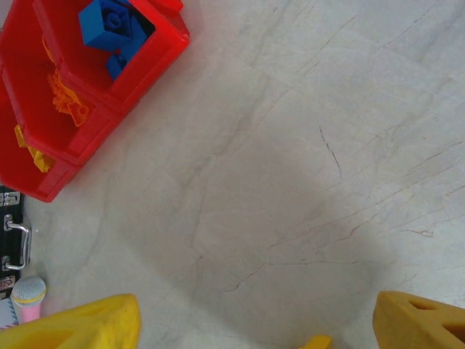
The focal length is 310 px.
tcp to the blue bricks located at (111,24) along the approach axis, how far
28.5 cm

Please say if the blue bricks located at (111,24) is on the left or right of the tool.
left

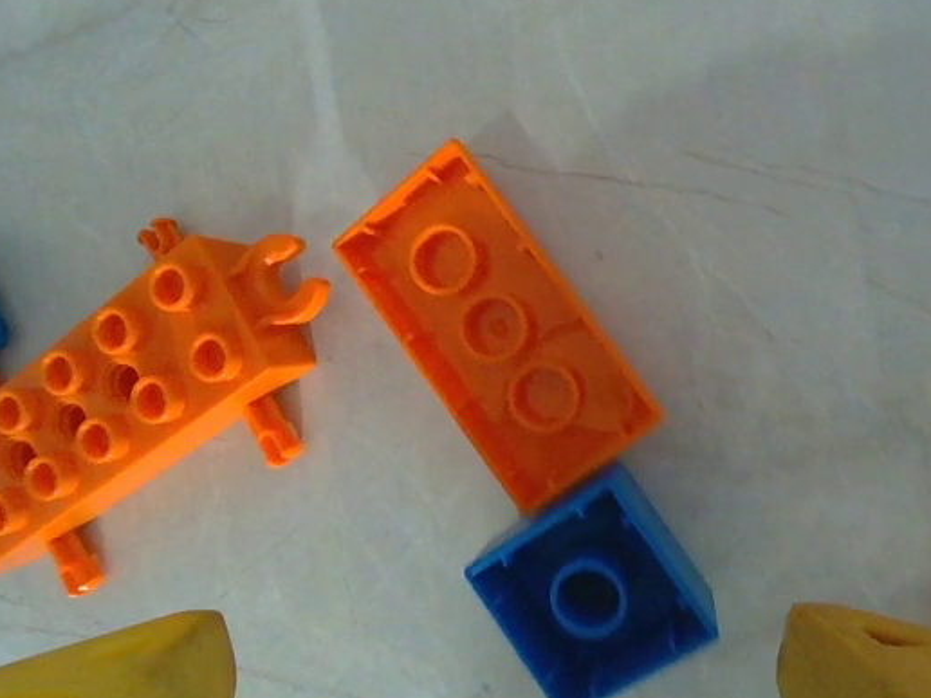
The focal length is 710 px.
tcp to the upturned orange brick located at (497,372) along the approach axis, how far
5.3 cm

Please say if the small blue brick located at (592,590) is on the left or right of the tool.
right

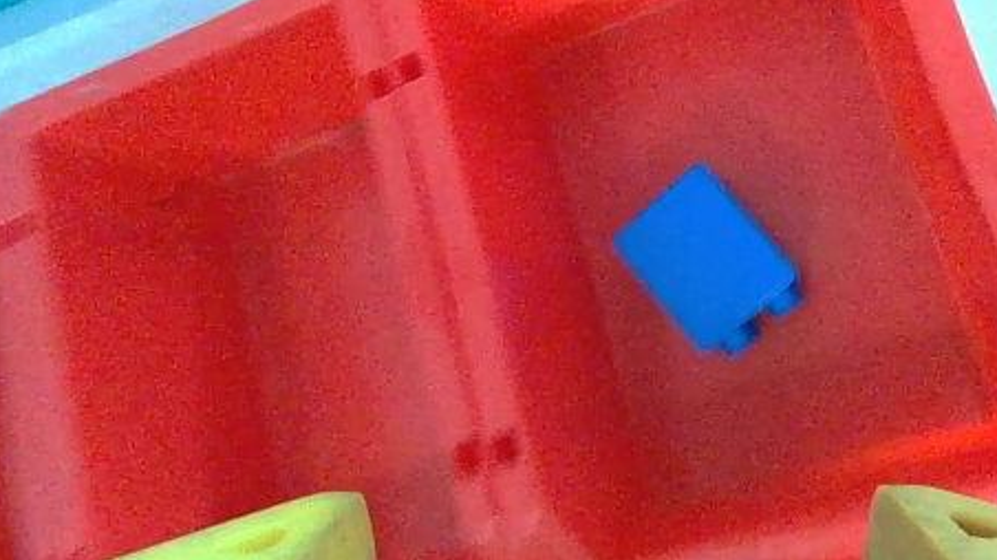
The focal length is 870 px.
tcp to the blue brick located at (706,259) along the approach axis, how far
12.4 cm

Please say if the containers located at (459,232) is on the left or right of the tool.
left

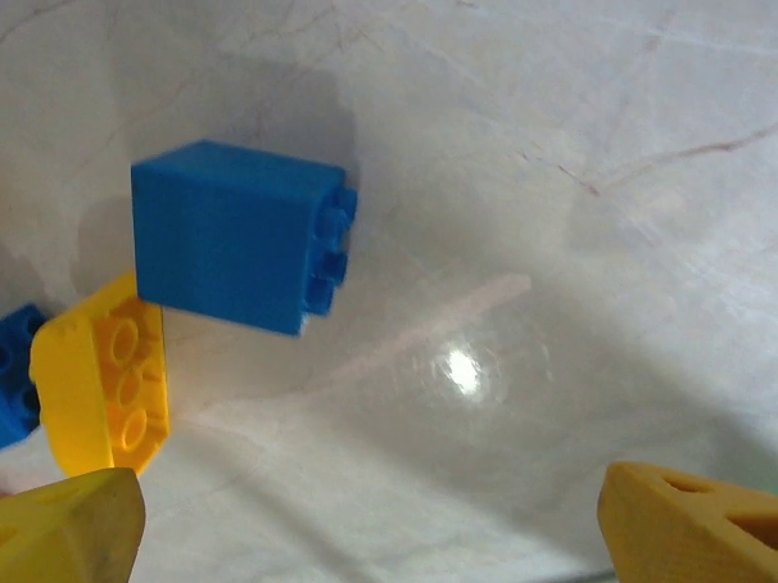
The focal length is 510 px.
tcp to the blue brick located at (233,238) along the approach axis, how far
3.1 cm

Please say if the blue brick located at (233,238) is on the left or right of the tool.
left

